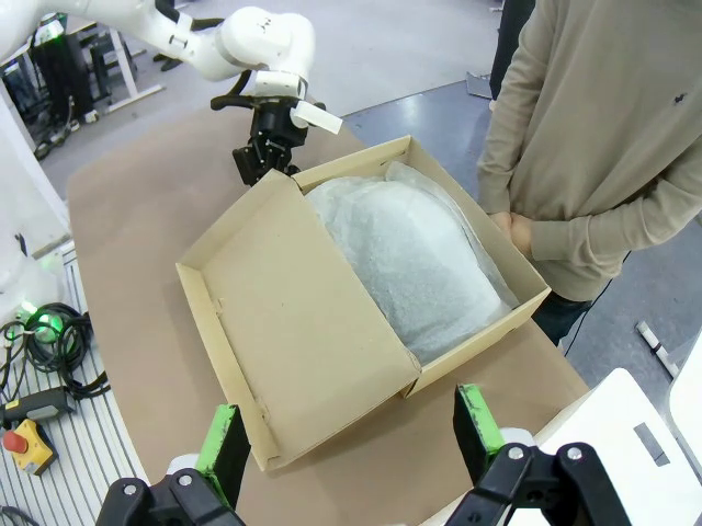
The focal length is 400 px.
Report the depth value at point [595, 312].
Around 1.52 meters
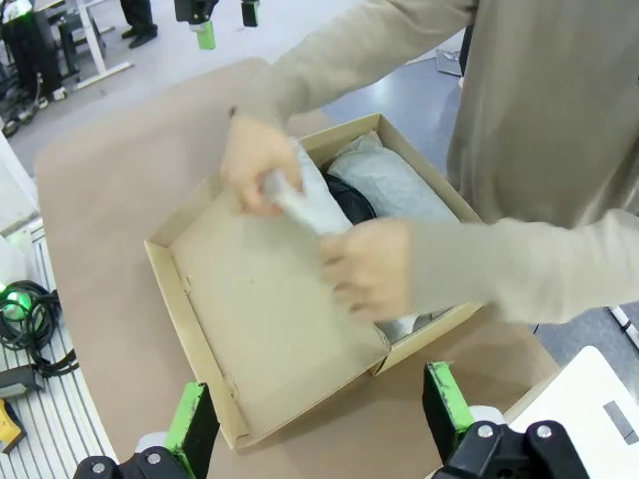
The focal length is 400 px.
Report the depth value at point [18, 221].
Around 0.88 meters
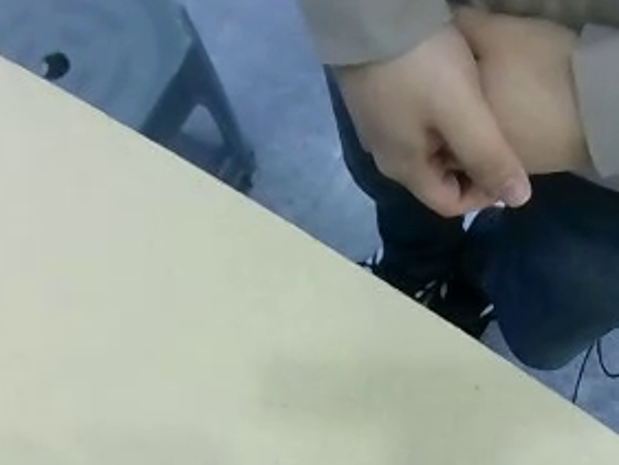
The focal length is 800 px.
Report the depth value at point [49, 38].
Around 0.85 meters
